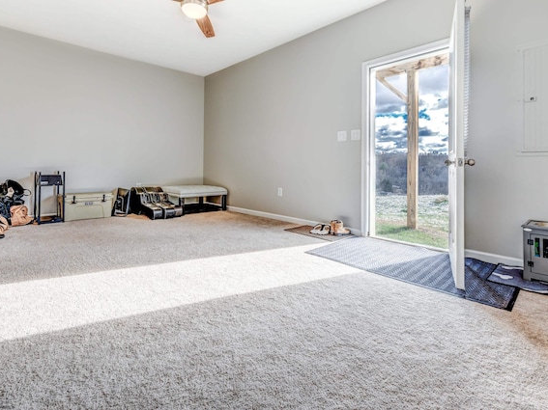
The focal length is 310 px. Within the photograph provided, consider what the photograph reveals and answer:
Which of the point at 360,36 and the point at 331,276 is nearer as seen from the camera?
the point at 331,276

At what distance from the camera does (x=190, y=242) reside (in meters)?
3.22

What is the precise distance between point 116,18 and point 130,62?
1.49 m

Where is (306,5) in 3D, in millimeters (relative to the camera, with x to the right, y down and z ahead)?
(350, -2112, 3317)

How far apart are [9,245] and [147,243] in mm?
1263

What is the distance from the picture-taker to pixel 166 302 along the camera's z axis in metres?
1.81

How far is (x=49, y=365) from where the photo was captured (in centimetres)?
121

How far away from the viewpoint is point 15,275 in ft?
7.31

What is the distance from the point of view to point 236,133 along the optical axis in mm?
5298

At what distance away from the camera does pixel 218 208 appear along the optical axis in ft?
18.3

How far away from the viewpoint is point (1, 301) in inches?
70.5

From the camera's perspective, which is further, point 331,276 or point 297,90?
point 297,90

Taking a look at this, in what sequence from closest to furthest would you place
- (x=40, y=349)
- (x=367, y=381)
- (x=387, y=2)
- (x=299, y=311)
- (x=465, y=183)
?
(x=367, y=381), (x=40, y=349), (x=299, y=311), (x=465, y=183), (x=387, y=2)

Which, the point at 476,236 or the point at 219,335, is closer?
the point at 219,335

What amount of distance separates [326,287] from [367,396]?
3.26 ft

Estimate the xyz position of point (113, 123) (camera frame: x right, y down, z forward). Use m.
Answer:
(-2.51, -1.27, 4.99)

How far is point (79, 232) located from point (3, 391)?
9.64 ft

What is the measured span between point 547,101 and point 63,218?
5.36 m

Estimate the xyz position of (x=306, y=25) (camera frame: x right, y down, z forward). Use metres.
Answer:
(0.40, -2.17, 3.79)

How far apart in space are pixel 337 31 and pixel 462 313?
3323mm

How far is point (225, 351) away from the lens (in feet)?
4.29

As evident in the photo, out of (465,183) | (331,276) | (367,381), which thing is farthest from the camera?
(465,183)

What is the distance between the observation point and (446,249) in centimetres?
293
